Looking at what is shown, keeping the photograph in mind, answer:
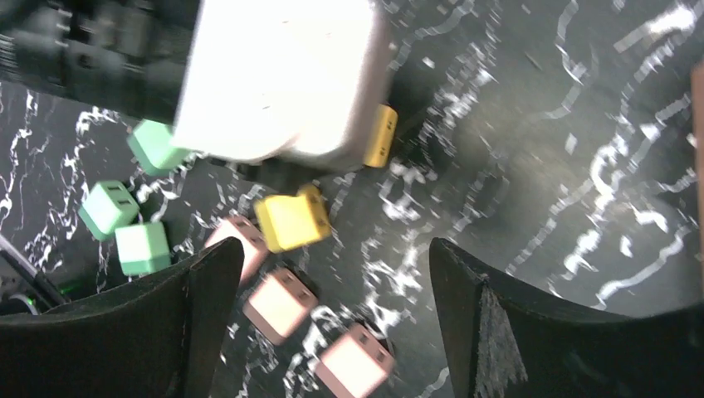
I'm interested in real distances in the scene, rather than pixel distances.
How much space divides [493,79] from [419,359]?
20.5 cm

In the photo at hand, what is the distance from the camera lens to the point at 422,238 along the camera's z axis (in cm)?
25.8

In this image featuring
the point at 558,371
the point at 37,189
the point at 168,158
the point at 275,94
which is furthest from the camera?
the point at 37,189

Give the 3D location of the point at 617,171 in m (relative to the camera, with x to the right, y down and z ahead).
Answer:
(0.156, -0.019, 0.210)

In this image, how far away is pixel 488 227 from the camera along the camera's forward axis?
240 mm

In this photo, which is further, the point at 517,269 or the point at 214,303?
the point at 517,269

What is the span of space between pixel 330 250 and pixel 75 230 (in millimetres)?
317

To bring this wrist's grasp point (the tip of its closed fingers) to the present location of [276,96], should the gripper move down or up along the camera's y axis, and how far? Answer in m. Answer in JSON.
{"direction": "up", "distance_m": 0.043}

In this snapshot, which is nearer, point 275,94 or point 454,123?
point 275,94

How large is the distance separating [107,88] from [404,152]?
176 mm

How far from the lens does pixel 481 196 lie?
24.0cm

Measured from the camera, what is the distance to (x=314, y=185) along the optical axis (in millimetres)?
282

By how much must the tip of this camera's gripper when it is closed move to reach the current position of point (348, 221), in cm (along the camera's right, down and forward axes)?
(0.4, -0.3, 12.8)

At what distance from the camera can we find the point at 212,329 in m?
0.116

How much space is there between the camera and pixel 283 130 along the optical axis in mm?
91

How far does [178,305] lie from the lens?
0.308 feet

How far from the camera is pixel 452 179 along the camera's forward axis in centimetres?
24.5

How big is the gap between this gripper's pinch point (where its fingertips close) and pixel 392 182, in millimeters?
121

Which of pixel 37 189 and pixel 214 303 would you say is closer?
pixel 214 303

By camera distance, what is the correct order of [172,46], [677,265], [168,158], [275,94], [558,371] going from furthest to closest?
[168,158] > [677,265] > [172,46] > [275,94] > [558,371]

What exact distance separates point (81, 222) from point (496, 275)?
451 mm

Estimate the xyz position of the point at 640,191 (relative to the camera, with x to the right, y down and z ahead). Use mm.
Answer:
(167, -7, 207)

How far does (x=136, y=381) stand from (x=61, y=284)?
464mm

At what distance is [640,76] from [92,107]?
0.460m

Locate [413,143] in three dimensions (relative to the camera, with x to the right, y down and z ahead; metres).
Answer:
(0.042, -0.042, 0.252)

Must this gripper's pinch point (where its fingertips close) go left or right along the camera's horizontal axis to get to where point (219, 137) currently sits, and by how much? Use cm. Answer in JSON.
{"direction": "left", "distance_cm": 2.8}

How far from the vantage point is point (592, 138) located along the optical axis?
21.3 centimetres
